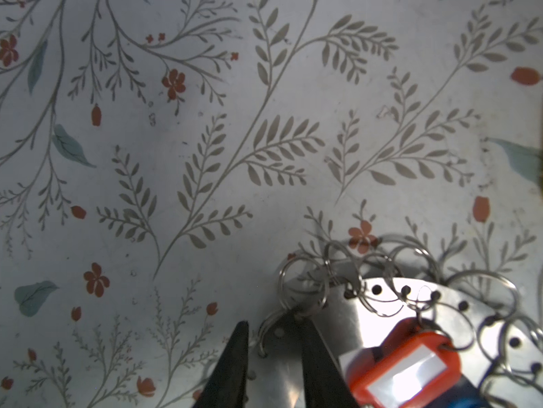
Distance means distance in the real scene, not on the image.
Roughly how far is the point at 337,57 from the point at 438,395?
14.4 centimetres

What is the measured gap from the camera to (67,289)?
0.132 m

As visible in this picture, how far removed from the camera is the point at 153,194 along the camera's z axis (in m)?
0.120

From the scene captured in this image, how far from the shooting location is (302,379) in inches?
4.29

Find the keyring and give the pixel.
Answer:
[427,326]

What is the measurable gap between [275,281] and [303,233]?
25mm

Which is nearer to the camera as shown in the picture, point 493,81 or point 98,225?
point 493,81

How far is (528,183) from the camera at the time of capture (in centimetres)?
8.9

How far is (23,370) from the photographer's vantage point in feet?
0.460

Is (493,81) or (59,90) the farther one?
(59,90)

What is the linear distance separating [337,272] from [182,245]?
78mm

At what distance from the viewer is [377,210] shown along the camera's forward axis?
100mm

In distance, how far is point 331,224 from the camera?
10.4 cm

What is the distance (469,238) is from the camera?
0.308ft

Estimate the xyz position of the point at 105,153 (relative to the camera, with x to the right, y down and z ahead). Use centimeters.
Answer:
(-9.0, -2.5, 12.4)

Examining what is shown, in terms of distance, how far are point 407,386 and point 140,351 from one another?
0.132m

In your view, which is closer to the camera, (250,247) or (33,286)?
(250,247)

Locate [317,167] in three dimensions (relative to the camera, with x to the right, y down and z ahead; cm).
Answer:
(2.1, -1.6, 10.4)
